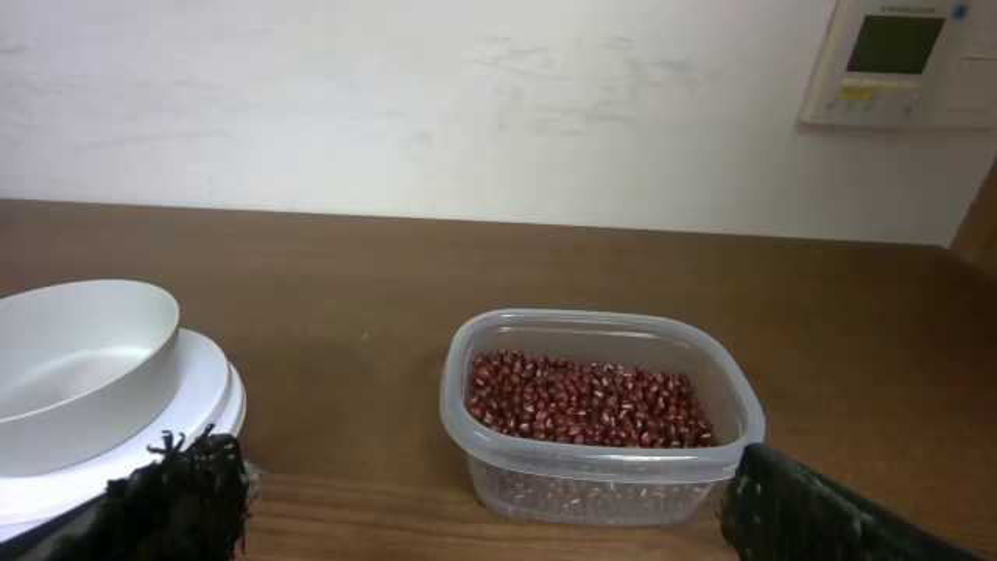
Query: I want to know the distance between the gripper fingertips and the bowl at pixel (88, 332). Tell me briefly.
Result: About 12.8 inches.
